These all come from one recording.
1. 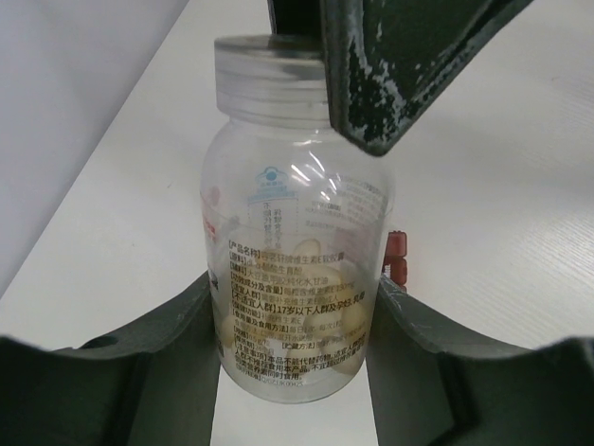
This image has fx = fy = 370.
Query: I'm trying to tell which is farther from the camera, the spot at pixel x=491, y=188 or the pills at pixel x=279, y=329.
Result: The spot at pixel x=491, y=188
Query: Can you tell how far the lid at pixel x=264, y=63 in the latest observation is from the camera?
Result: 7 cm
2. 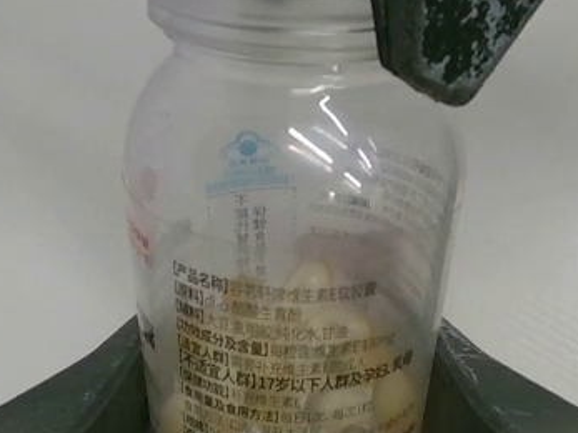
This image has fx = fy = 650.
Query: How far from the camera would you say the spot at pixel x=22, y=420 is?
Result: 8 cm
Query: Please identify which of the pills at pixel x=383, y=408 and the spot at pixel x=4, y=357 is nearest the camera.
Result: The pills at pixel x=383, y=408
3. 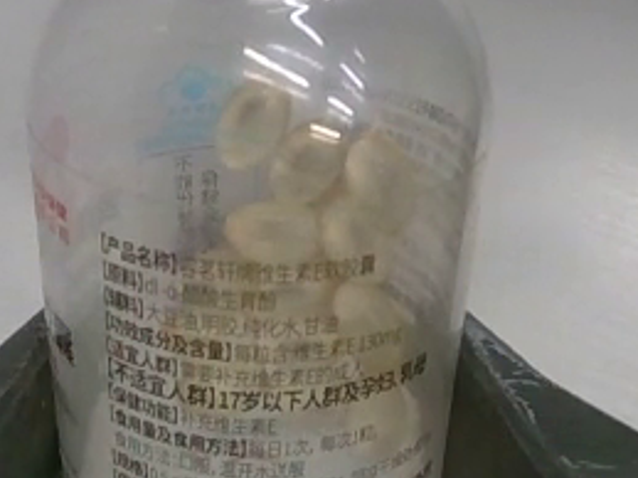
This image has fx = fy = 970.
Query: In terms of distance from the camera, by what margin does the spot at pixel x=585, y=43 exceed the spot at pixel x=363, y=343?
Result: 26 cm
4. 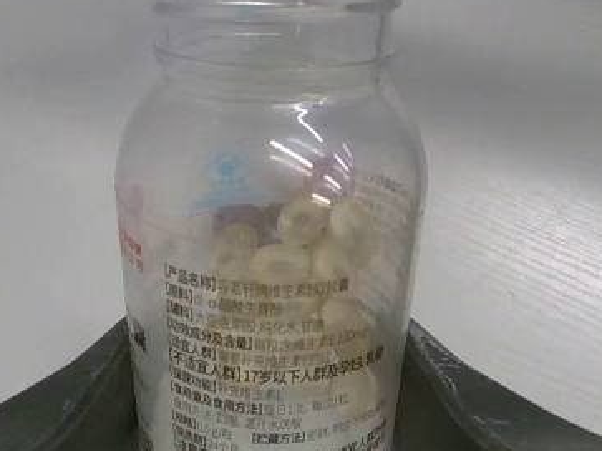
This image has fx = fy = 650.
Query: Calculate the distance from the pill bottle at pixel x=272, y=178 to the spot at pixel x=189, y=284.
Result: 2 cm
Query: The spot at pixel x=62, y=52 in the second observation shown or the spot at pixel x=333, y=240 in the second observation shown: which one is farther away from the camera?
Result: The spot at pixel x=62, y=52 in the second observation shown
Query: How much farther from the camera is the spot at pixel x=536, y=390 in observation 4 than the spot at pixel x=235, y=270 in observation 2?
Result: 26 cm
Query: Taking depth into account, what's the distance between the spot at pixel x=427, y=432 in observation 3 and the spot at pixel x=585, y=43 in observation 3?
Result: 28 cm
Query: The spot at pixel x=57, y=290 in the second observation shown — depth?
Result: 49 cm
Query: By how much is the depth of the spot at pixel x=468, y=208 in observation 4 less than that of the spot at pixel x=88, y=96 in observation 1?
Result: 19 cm
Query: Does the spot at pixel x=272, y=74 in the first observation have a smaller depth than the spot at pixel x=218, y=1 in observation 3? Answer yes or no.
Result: Yes
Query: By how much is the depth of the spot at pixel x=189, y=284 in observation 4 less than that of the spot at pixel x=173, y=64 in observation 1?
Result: 49 cm
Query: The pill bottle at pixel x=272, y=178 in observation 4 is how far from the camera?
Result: 9 cm
